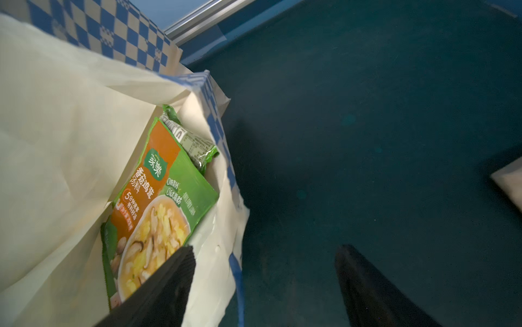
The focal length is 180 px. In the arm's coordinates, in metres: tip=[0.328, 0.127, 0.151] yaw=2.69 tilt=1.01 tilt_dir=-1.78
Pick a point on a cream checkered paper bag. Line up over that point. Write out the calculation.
Cream checkered paper bag: at (66, 170)
Where the gripper would land: (303, 263)
Offset right in the picture ≈ -0.205 m
Offset up in the picture ≈ 0.073 m
Picture right, in the arm's axes = (cos(yaw), sin(yaw)) = (cos(2.69), sin(2.69)) = (-0.900, 0.436)
Picture up, in the arm's axes = (-sin(yaw), cos(yaw)) = (-0.436, -0.900)
Move = offset right * picture right + offset up * picture up = -0.205 * (-0.900, 0.436) + 0.073 * (-0.436, -0.900) = (0.153, -0.155) m
New position = tip + move = (0.328, 0.127) + (0.153, -0.155) = (0.481, -0.028) m
Distance to move = sqrt(0.153^2 + (-0.155)^2) = 0.218 m
Lined up before moving (within 0.02 m)? 0.218 >= 0.02, so no
